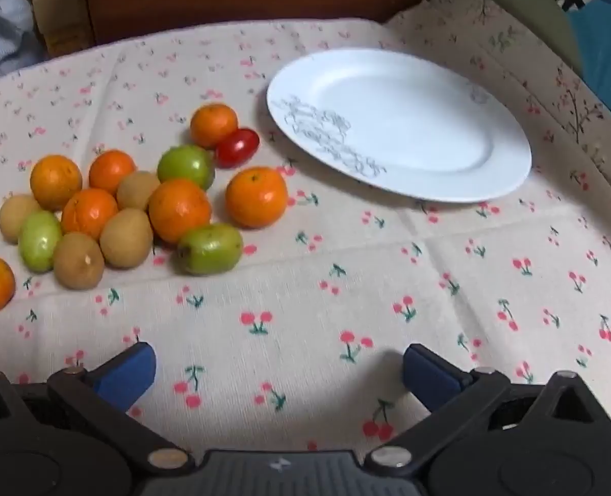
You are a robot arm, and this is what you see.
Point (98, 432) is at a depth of 6.0 cm.
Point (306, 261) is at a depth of 18.4 cm.
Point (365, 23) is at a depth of 38.6 cm.
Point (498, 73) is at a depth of 29.3 cm.
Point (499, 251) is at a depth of 19.7 cm.
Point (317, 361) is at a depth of 15.4 cm.
